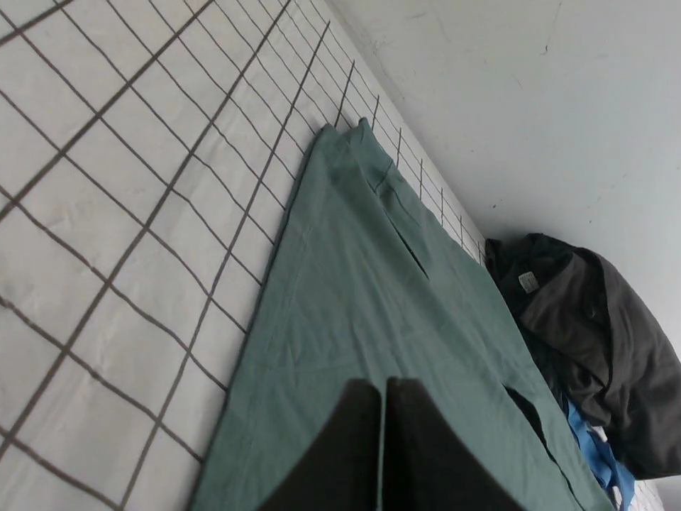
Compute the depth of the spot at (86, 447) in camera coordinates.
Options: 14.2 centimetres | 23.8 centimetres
23.8 centimetres

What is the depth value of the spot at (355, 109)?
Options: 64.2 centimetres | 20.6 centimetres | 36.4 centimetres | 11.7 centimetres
64.2 centimetres

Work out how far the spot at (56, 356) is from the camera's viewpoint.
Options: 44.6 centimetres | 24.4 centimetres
24.4 centimetres

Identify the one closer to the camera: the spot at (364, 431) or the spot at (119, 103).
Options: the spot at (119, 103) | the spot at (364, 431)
the spot at (364, 431)

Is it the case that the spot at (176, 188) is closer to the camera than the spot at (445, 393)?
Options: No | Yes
Yes

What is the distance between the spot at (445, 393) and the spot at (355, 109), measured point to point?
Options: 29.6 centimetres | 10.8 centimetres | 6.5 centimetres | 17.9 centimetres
29.6 centimetres

